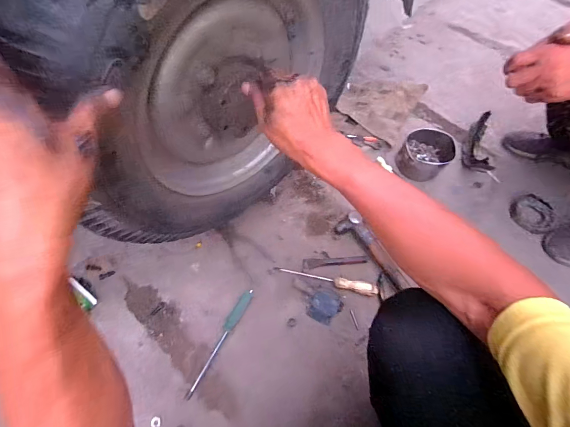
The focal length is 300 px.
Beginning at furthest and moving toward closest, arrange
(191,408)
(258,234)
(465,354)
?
(258,234), (191,408), (465,354)

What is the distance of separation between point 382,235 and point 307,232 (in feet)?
1.54

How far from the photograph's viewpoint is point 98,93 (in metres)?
0.23

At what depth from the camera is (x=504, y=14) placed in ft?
4.03

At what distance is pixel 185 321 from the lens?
0.70m

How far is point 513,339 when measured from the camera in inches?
10.34

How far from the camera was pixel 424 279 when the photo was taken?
0.33 m

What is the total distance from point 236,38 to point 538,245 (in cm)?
93.8

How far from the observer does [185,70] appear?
0.37m

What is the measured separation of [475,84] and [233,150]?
3.140ft

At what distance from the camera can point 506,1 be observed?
49.27 inches

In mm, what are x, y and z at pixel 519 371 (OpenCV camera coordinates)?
(189, 128, 254)

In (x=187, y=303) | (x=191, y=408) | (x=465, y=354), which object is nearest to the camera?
(x=465, y=354)

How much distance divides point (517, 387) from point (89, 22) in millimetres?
448

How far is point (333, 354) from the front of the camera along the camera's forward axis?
70.8cm

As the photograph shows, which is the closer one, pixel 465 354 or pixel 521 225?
pixel 465 354

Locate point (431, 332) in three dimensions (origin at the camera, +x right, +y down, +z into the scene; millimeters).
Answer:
(173, 141, 365)

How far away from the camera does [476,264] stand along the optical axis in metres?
0.30

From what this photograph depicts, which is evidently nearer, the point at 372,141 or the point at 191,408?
the point at 191,408

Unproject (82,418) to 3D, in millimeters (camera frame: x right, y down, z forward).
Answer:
(-152, 154, 222)

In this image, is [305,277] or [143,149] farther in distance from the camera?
[305,277]

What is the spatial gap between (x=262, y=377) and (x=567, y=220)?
2.918 ft

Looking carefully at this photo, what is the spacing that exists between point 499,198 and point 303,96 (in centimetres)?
80.1
